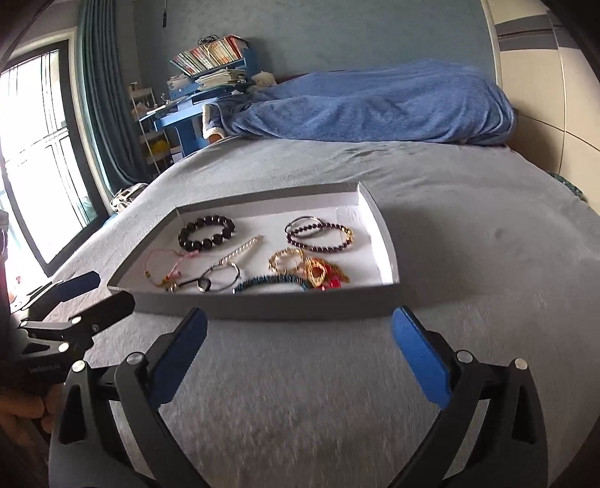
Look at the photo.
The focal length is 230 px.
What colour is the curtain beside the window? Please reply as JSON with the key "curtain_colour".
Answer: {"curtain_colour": "teal"}
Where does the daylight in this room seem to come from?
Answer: It comes from the bright glass door or window on the left.
How far is the shallow grey tray at column 270, row 306 from where the picture was taken, in cm? Use a full sentence.
Answer: The camera depth at the shallow grey tray at column 270, row 306 is 16.7 cm.
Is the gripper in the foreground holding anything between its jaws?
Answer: No, its jaws are open and there is nothing between them.
